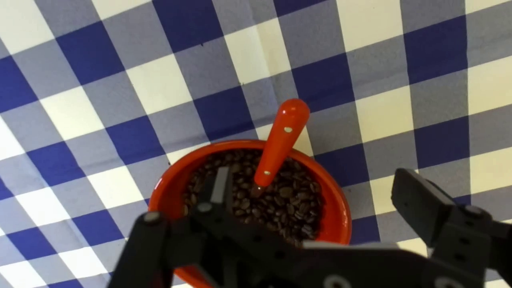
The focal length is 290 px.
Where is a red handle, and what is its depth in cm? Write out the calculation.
Location: (281, 142)
Opposite edges: (266, 141), (289, 152)
Span in pixels = √((289 − 266)² + (152 − 141)²) = 25 px
Actual span ≈ 1.6 cm
Distance from the camera = focal length × actual span ÷ span in pixels = 290 × 1.6 ÷ 25 = 18.6 cm
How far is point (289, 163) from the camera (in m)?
0.253
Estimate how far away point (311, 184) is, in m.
0.257
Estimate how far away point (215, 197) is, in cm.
12.5
